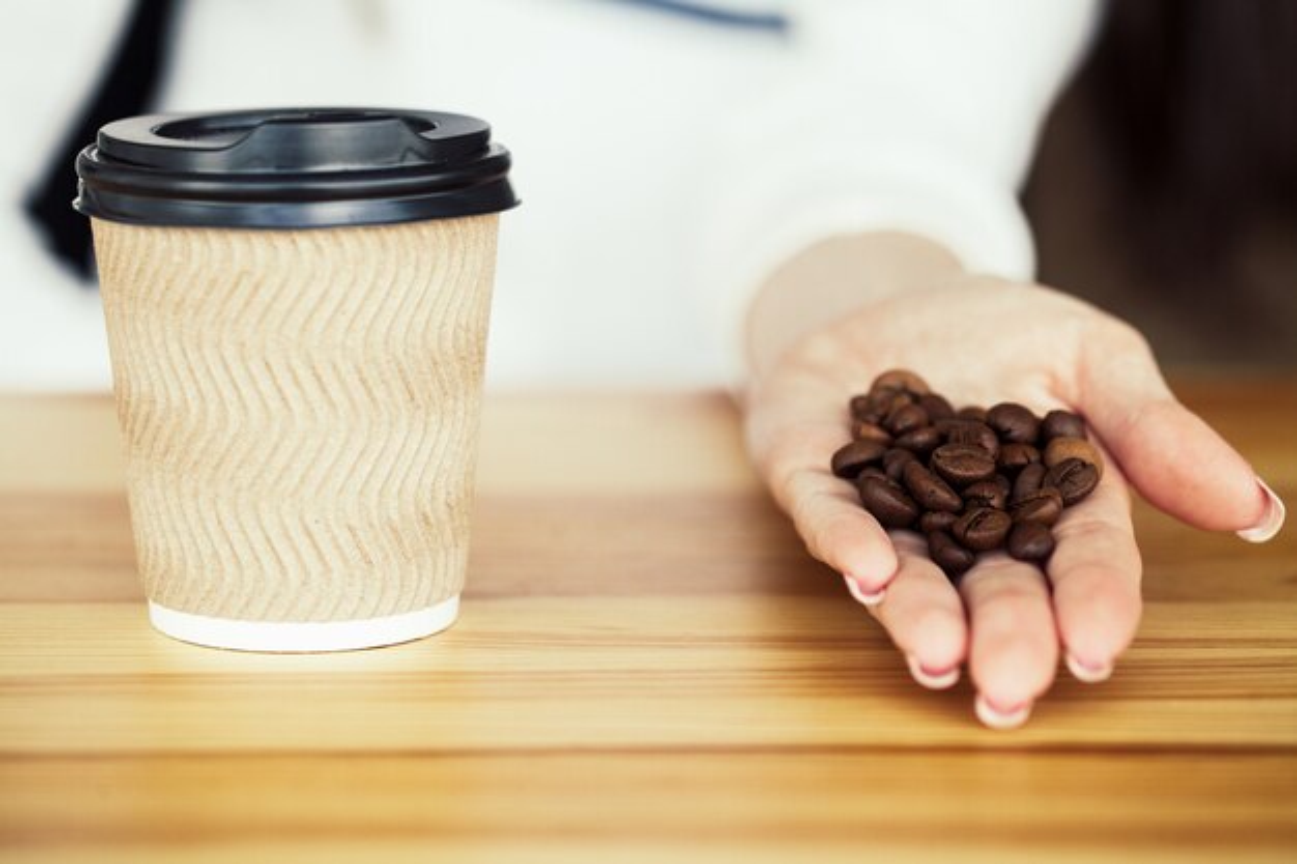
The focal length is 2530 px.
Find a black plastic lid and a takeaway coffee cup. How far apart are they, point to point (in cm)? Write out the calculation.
Black plastic lid: pixel (293, 170), depth ≈ 50.7 cm
Takeaway coffee cup: pixel (297, 365), depth ≈ 52.3 cm
Difference in the image plane ≈ 3.9 cm
Depth difference = 52.3 − 50.7 = 1.6 cm
Straight-line distance = √(difference in the image plane² + depth difference²) = √(3.9² + 1.6²) = 4.2 cm
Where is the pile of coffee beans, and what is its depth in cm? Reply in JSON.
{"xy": [964, 471], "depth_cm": 55.3}
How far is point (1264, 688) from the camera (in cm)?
52.9
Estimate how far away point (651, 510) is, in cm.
64.8
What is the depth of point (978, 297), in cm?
65.3
